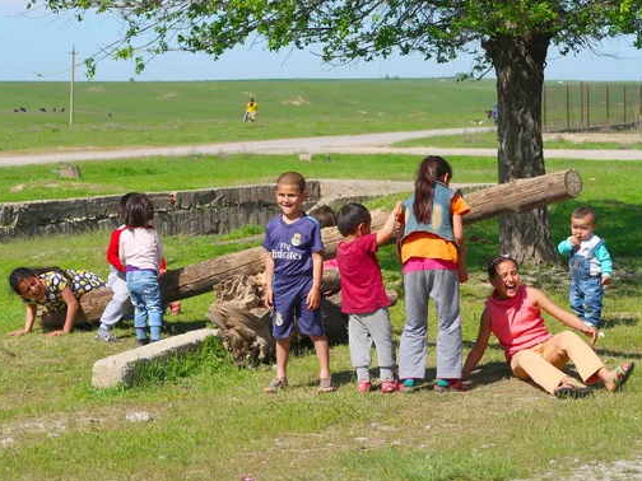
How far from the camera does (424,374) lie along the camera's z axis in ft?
25.4

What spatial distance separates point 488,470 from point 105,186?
1799cm

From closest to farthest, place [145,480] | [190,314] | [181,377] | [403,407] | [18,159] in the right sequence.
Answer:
[145,480], [403,407], [181,377], [190,314], [18,159]

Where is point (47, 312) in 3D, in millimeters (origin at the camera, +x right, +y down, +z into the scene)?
(-2522, 664, 10564)

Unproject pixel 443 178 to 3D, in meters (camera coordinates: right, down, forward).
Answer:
(0.80, -0.40, 7.46)

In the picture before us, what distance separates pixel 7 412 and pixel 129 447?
1612 millimetres

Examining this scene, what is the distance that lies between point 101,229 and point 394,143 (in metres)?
21.0

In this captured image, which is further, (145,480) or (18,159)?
(18,159)

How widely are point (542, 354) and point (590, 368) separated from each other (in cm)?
46

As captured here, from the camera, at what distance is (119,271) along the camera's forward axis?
987 cm

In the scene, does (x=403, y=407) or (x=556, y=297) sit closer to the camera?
(x=403, y=407)

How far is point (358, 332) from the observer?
304 inches

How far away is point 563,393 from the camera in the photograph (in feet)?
23.4

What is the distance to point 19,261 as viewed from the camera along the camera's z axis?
14.7 m

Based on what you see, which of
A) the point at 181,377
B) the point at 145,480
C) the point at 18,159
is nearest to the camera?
the point at 145,480

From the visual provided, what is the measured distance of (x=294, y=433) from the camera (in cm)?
666

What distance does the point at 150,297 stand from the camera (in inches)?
375

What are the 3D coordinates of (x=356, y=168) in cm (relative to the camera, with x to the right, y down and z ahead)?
(85, -175, 2797)

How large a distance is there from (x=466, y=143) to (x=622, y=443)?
3163 cm

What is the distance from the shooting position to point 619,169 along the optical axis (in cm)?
2380

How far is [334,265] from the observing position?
9.46 m

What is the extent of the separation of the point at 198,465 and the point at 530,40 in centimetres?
810

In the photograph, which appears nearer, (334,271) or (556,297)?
(334,271)
